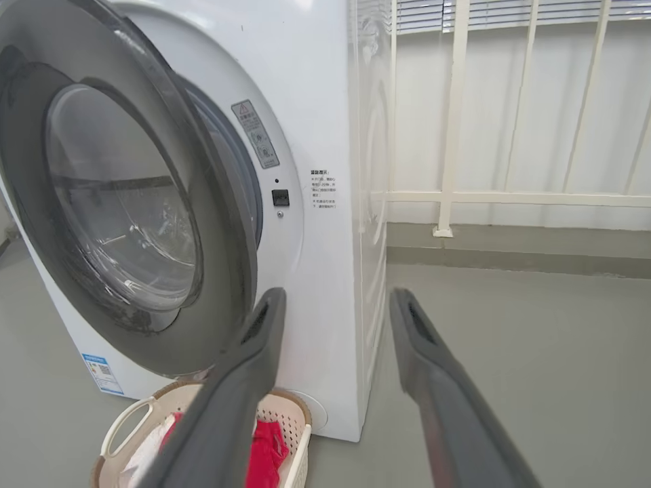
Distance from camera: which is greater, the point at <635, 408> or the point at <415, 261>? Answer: I'd go with the point at <415, 261>.
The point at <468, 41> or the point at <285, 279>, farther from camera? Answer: It's the point at <468, 41>.
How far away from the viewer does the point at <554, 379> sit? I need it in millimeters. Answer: I'd say 708 millimeters.
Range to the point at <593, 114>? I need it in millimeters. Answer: Maybe 1058 millimeters.
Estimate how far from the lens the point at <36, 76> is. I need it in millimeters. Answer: About 393 millimeters.
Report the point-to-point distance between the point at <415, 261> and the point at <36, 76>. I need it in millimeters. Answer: They're about 1111 millimeters apart.
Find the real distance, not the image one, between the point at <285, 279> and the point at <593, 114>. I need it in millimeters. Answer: roughly 1189 millimeters
